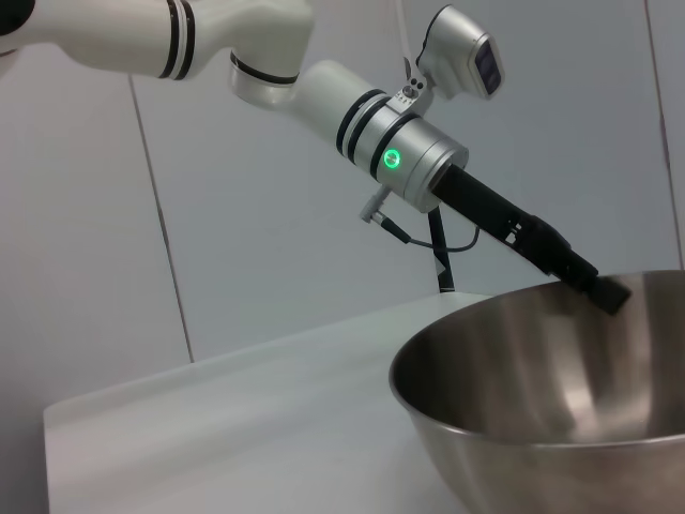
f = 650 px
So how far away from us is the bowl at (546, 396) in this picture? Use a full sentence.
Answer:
The bowl at (546, 396) lies at roughly 45.8 centimeters from the camera.
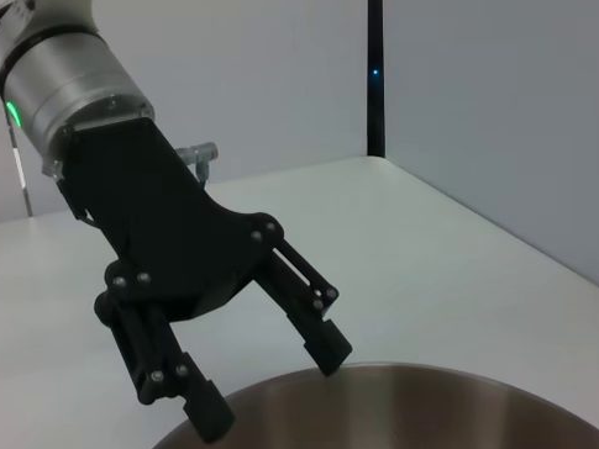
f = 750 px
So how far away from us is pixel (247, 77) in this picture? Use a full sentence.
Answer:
Pixel (247, 77) lies at roughly 84.0 centimeters from the camera.
